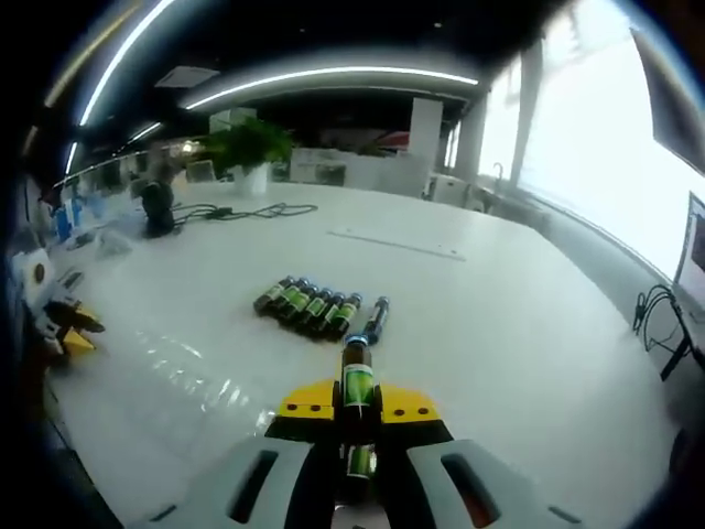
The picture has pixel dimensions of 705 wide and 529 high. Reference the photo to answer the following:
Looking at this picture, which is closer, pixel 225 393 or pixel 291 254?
pixel 225 393

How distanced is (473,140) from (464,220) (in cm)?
405.2

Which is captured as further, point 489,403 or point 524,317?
point 524,317

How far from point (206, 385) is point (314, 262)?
9.83 inches

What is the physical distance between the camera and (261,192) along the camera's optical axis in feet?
2.744

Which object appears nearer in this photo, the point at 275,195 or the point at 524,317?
the point at 524,317

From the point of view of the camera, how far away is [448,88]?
126.48 inches

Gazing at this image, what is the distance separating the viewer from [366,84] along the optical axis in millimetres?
3526

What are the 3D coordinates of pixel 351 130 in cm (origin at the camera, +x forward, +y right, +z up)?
(441.4, -25.0, 303.0)

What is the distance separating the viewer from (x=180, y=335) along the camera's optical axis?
0.628ft

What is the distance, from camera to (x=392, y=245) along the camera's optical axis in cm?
45.9

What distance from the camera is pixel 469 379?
7.46 inches

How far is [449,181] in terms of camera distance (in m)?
2.468

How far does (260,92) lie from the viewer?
3.558 m

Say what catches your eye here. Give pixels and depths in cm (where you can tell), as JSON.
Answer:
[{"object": "potted plant", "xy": [251, 143], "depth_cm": 65.5}, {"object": "thin clear strip", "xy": [397, 243]}, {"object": "black cable", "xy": [225, 212]}, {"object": "single bottle", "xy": [376, 317], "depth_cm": 24.4}, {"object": "clear plastic box", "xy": [187, 369]}]

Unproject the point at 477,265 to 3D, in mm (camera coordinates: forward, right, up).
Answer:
(421, 225, 9)

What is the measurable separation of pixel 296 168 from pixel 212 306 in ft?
13.522

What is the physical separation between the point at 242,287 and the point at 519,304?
0.416m
